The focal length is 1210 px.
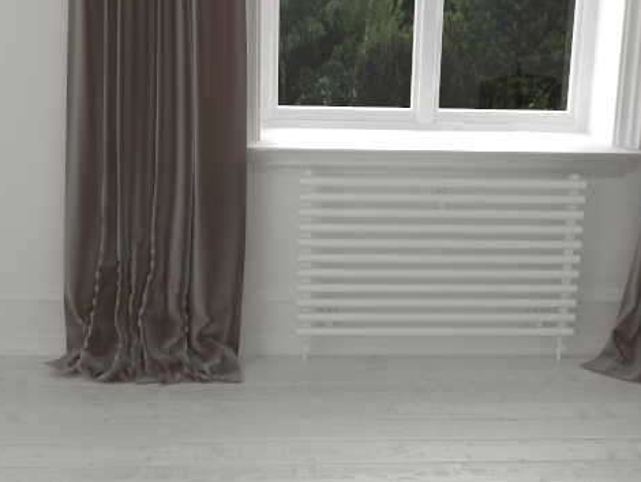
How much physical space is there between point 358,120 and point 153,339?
3.35 feet

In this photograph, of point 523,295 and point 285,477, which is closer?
point 285,477

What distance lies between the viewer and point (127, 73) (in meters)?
3.51

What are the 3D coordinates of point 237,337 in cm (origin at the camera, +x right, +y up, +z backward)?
(-25, -30, -372)

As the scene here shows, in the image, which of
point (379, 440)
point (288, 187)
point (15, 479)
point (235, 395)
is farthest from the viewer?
point (288, 187)

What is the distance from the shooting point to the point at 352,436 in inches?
128

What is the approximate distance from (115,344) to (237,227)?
1.71 ft

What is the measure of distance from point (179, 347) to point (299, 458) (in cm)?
72

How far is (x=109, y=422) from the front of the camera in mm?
3299

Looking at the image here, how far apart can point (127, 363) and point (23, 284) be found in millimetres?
450

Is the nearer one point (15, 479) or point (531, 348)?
point (15, 479)

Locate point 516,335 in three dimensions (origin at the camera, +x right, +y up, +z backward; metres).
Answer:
(0.62, -0.30, -3.82)

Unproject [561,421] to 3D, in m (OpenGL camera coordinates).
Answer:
(0.68, -0.51, -3.37)

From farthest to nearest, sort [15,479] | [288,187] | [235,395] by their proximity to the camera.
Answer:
[288,187] → [235,395] → [15,479]

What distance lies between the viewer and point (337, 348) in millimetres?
3880

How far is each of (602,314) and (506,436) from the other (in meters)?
0.84

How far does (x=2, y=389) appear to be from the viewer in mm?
3521

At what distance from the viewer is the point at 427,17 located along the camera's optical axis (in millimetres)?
3989

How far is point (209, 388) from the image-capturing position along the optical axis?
3.57m

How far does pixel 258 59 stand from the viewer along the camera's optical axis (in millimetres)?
3695

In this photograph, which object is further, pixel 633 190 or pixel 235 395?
pixel 633 190

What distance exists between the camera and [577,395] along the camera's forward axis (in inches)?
141

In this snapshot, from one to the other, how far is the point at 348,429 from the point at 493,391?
54cm
